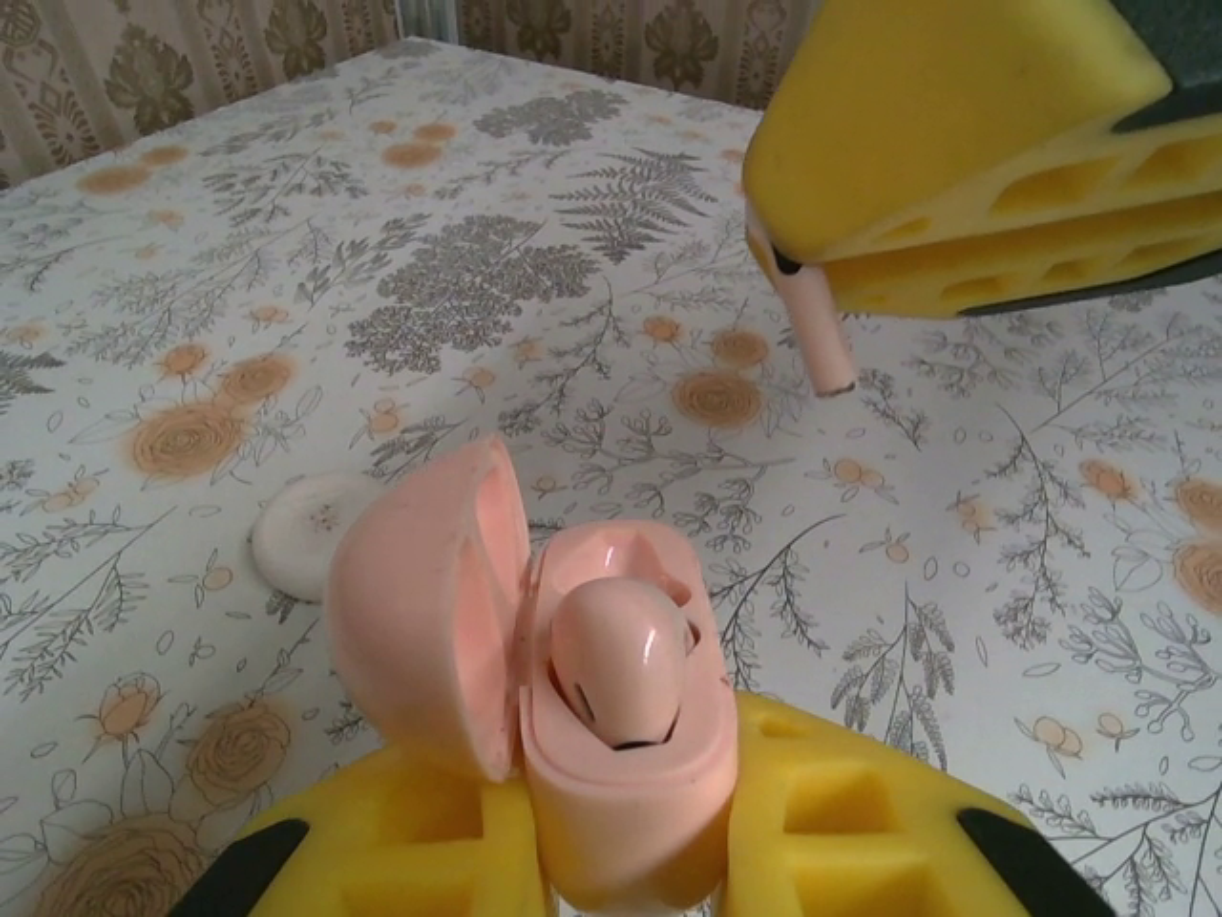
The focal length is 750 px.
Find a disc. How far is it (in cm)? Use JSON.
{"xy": [314, 533], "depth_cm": 24.0}
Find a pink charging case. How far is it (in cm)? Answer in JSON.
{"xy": [619, 765], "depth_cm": 6.3}
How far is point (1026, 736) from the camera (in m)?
0.222
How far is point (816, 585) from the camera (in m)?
0.259
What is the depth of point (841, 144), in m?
0.079
